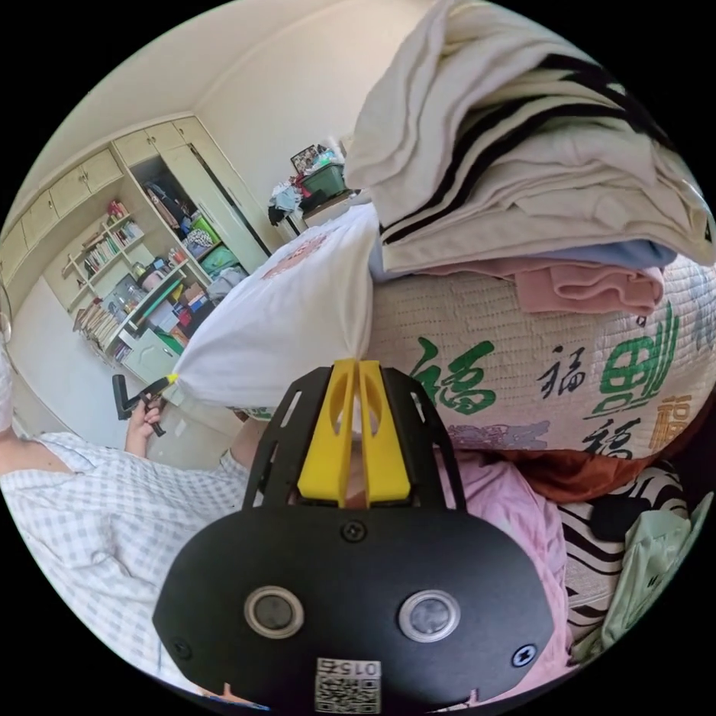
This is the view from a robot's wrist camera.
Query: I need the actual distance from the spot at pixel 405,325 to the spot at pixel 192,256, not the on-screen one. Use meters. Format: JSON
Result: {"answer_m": 3.02}
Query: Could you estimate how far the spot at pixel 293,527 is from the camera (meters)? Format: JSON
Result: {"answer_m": 0.04}
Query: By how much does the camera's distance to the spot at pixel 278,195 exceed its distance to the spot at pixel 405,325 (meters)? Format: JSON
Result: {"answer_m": 1.75}
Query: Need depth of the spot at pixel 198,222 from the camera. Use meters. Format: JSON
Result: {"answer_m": 2.08}
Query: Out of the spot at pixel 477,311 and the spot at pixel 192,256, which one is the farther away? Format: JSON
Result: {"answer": "spot at pixel 192,256"}
